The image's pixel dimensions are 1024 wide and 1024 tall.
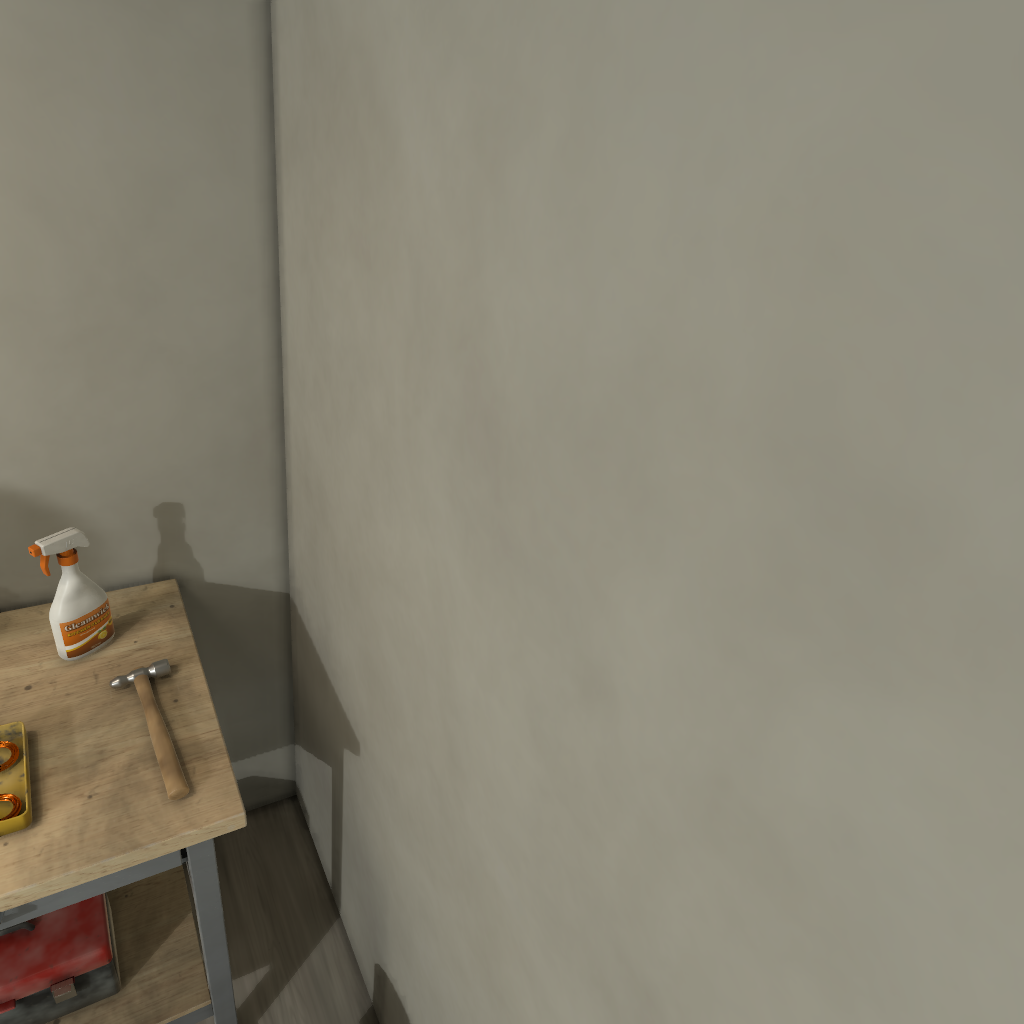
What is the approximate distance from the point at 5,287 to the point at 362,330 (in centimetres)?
64.1

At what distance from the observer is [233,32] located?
122.8 cm

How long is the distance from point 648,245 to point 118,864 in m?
1.184

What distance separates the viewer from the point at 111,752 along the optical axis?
1.312 meters

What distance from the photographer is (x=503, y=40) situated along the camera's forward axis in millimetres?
674

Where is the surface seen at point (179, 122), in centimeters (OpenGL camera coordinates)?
(-54.4, 63.7, -125.7)

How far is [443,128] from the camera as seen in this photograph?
797 millimetres

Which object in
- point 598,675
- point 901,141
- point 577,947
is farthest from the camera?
point 577,947

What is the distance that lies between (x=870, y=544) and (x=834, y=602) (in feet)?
0.155

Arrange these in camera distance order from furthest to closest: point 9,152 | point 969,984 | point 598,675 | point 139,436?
point 139,436 → point 9,152 → point 598,675 → point 969,984

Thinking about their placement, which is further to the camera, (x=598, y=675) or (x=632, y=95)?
(x=598, y=675)

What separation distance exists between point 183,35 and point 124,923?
5.798 ft

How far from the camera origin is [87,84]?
1174 millimetres

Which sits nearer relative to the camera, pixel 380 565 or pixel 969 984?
pixel 969 984

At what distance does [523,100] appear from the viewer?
26.11 inches

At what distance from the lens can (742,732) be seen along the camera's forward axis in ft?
1.829

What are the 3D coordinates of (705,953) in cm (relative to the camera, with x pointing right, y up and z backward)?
(16.2, -36.9, -64.3)

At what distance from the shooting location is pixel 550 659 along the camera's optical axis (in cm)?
79.0

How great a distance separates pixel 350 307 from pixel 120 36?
54.4cm

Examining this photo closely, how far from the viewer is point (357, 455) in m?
1.235

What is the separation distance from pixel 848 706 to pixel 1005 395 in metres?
0.207

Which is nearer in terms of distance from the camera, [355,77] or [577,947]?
[577,947]

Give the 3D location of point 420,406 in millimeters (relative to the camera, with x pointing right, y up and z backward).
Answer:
(-116, 134, -976)
